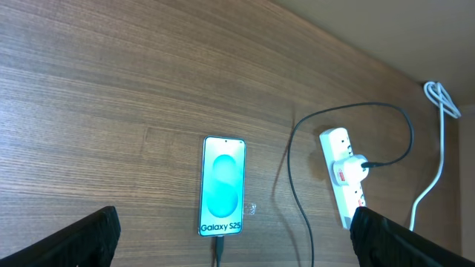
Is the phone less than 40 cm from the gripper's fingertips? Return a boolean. True
